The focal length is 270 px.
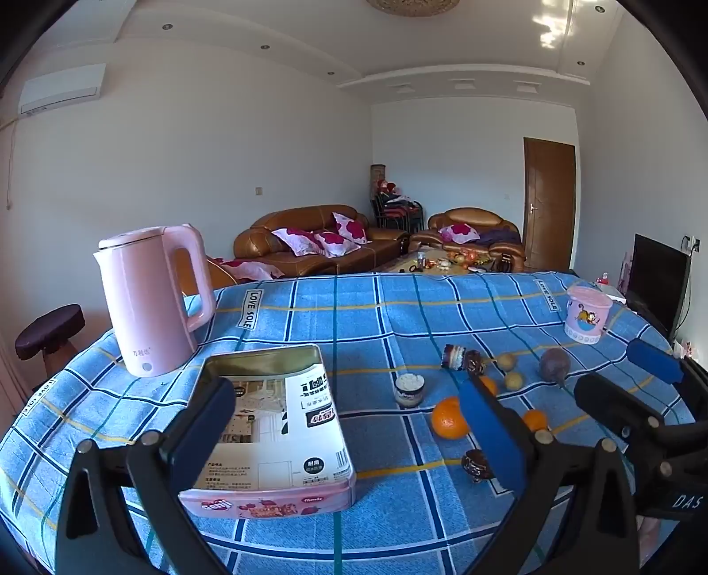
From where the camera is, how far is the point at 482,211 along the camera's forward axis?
339.5 centimetres

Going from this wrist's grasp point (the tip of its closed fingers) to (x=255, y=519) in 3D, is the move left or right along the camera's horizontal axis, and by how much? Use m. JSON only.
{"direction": "left", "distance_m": 0.073}

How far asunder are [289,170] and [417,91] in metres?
2.51

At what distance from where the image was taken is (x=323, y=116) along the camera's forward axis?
10.212 ft

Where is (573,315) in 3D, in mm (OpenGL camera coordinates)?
(417, -23, -367)

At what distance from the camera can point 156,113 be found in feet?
4.77

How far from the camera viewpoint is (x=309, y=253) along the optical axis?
235.5 cm

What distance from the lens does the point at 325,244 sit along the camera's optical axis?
8.568 ft

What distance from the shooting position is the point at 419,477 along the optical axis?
19.3 cm

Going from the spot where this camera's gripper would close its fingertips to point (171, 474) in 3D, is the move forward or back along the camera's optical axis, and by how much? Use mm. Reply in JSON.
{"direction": "back", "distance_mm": 78}

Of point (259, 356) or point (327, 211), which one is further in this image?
point (327, 211)

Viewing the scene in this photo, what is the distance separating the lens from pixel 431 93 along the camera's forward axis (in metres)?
3.18

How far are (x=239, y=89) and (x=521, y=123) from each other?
390.5cm

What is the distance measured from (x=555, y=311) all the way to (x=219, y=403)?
59.1 centimetres

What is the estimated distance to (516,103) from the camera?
8.809ft

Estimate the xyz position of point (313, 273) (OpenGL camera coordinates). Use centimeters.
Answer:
(-26.1, 23.4, -217.3)

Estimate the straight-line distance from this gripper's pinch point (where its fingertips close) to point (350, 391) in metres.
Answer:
0.20

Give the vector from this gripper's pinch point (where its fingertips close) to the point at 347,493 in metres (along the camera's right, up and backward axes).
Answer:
(0.001, -0.106, -0.033)

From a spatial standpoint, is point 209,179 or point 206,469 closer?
point 206,469

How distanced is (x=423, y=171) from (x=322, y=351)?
4.35m

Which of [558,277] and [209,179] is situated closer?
[558,277]

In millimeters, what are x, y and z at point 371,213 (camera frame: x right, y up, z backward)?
(409, 1461, -4286)

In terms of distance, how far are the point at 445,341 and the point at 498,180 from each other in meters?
4.13

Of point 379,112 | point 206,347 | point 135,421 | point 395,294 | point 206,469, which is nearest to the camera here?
point 206,469

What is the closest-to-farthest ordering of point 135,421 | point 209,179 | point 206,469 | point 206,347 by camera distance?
point 206,469
point 135,421
point 206,347
point 209,179

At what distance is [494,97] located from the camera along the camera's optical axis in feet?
9.34

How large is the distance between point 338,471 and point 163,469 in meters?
0.19
